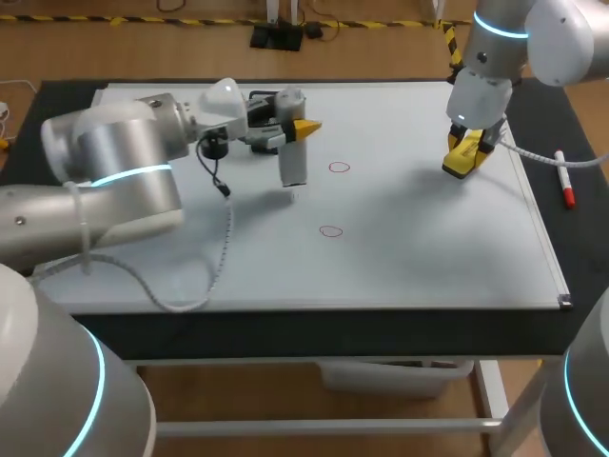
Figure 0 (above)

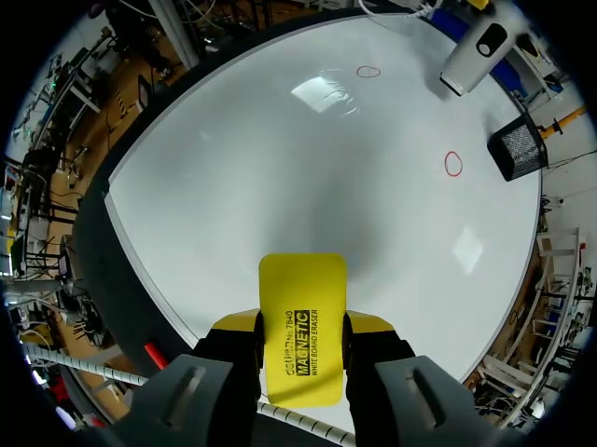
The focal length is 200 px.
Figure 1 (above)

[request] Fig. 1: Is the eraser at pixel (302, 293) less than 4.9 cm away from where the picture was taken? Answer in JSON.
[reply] {"value": false}
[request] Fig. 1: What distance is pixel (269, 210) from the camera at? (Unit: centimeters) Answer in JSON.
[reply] {"value_cm": 17.2}
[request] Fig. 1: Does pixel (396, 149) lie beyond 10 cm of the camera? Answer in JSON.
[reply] {"value": true}
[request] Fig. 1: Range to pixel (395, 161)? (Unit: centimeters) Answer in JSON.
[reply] {"value_cm": 18.0}
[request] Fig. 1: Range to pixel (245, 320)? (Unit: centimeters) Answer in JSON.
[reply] {"value_cm": 8.2}
